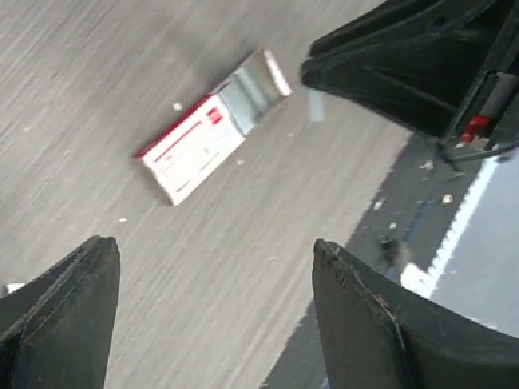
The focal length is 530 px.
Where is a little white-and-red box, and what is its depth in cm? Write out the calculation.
Pixel: (187, 153)
Opposite edges: (198, 101), (238, 146)
Size in the image = √((238 − 198)² + (146 − 101)²) = 60 px
True size ≈ 4.1 cm
Distance from the camera = focal length × true size ÷ size in the image = 530 × 4.1 ÷ 60 = 36.2 cm
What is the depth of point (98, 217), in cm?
31.5
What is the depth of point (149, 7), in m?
0.325
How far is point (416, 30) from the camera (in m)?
0.225
